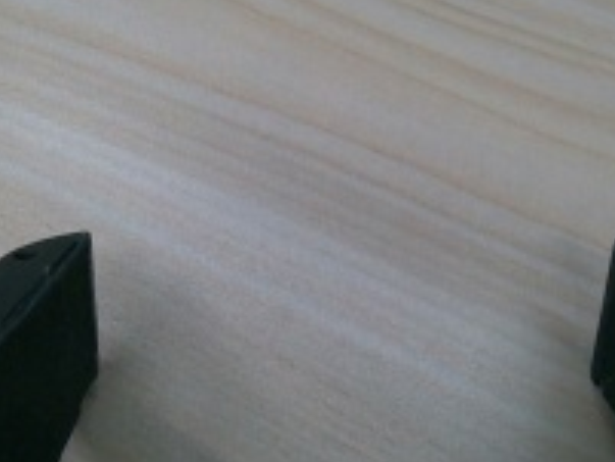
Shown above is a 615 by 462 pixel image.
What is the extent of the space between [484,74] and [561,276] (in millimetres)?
45

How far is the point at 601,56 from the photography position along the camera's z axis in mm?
137

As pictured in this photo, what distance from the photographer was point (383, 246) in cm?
11.4

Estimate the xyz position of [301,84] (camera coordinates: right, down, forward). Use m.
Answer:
(-0.001, -0.029, 0.131)

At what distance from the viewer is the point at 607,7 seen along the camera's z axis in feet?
0.471

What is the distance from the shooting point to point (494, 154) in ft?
0.409

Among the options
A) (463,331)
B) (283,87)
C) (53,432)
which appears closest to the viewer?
(53,432)

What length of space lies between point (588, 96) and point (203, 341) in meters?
0.088

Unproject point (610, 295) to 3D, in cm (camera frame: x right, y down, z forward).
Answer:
(3.9, 0.8, 8.6)

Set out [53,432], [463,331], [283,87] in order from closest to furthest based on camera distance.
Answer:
[53,432]
[463,331]
[283,87]

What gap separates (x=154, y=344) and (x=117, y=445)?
1.6 centimetres

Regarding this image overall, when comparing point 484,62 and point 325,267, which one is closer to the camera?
point 325,267

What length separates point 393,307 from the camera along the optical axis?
0.358ft

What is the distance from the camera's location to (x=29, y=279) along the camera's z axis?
0.072 meters

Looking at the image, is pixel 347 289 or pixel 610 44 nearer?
pixel 347 289

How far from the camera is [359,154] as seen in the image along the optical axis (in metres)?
0.124

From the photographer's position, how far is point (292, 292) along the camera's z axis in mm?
110

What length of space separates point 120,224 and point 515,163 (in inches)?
2.84

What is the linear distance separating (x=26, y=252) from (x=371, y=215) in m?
0.059

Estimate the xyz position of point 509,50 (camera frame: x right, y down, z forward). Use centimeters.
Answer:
(4.1, -3.7, 13.7)

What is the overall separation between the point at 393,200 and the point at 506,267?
2.2 centimetres

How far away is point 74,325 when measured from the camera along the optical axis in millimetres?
80

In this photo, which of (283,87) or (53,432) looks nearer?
(53,432)
